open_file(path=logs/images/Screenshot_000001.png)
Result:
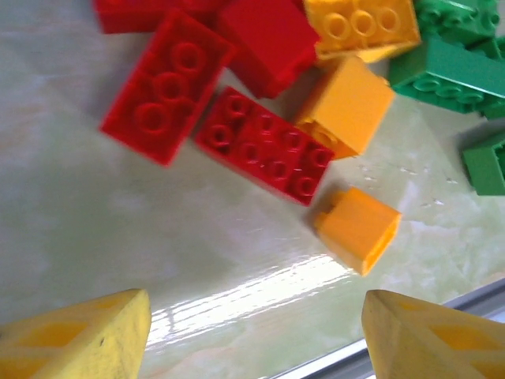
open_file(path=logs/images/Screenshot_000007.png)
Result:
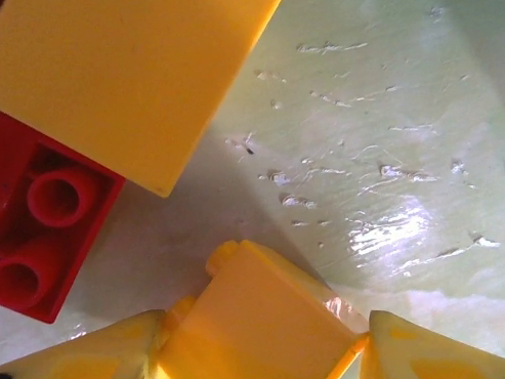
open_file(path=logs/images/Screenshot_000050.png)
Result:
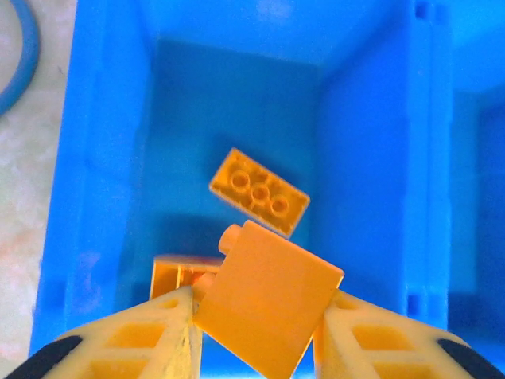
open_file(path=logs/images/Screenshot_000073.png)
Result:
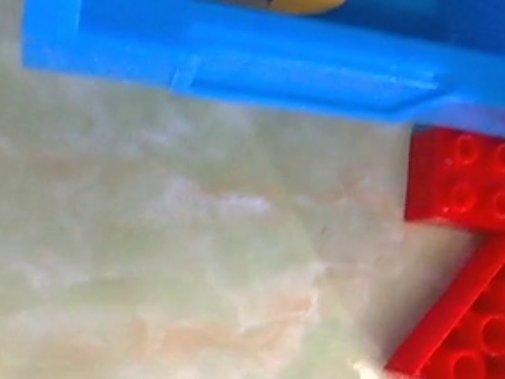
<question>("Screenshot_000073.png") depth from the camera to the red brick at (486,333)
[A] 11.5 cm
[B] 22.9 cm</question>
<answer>[B]</answer>
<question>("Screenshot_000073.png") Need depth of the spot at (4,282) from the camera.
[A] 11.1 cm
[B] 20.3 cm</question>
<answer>[B]</answer>
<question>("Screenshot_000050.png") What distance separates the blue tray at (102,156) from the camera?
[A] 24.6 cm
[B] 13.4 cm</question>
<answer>[B]</answer>
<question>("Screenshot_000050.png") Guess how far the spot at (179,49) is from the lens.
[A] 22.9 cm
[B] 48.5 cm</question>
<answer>[A]</answer>
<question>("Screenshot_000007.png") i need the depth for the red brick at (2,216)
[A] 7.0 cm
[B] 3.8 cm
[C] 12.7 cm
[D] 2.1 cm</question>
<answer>[A]</answer>
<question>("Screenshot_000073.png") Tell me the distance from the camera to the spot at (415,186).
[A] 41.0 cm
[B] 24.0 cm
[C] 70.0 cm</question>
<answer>[B]</answer>
